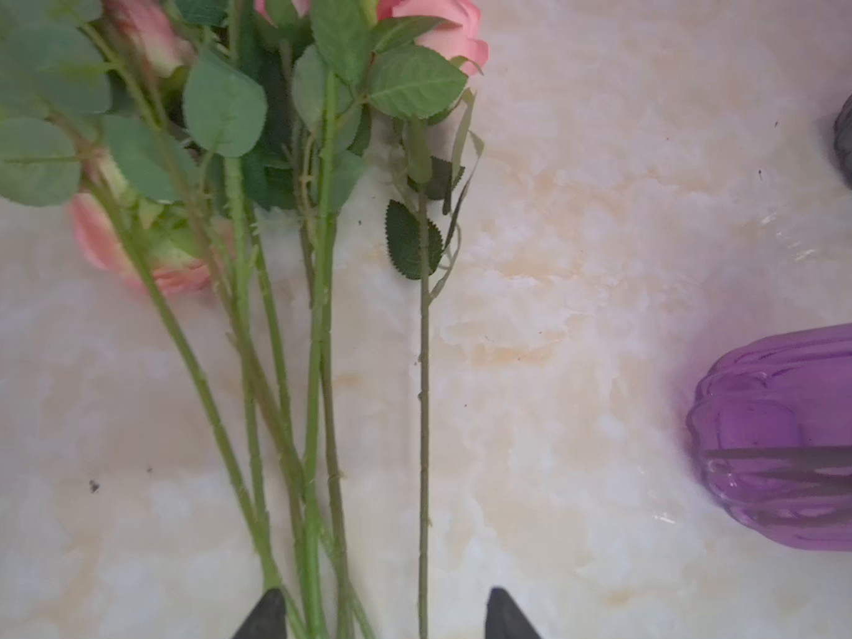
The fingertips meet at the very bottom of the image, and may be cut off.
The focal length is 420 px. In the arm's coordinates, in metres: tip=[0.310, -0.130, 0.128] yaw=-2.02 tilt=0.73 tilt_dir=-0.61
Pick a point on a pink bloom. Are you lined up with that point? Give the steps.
Pink bloom: pixel (454, 40)
Where the gripper would land if it went straight down: (346, 552)
Gap right in the image ≈ 0.052 m
Gap up in the image ≈ 0.248 m
Image right, in the arm's axes = (cos(yaw), sin(yaw)) = (cos(-2.02), sin(-2.02)) = (-0.434, -0.901)
Image up, in the arm's axes = (-sin(yaw), cos(yaw)) = (0.901, -0.434)
Move = gap right * image right + gap up * image up = 0.052 * (-0.434, -0.901) + 0.248 * (0.901, -0.434) = (0.201, -0.154) m
Goal = tip + move = (0.310, -0.130) + (0.201, -0.154) = (0.511, -0.284) m
Length of the move = sqrt(0.201^2 + (-0.154)^2) = 0.253 m
Lined up (within 0.02 m)? 0.253 >= 0.02, so no
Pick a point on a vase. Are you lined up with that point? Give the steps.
Vase: pixel (844, 421)
Where the gripper would land if it went straight down: (346, 552)
Gap right in the image ≈ 0.203 m
Gap up in the image ≈ 0.050 m
Image right, in the arm's axes = (cos(yaw), sin(yaw)) = (cos(-2.02), sin(-2.02)) = (-0.434, -0.901)
Image up, in the arm's axes = (-sin(yaw), cos(yaw)) = (0.901, -0.434)
Move = gap right * image right + gap up * image up = 0.203 * (-0.434, -0.901) + 0.050 * (0.901, -0.434) = (-0.043, -0.205) m
Goal = tip + move = (0.310, -0.130) + (-0.043, -0.205) = (0.267, -0.335) m
Length of the move = sqrt((-0.043)^2 + (-0.205)^2) = 0.209 m
Lined up (within 0.02 m)? 0.209 >= 0.02, so no
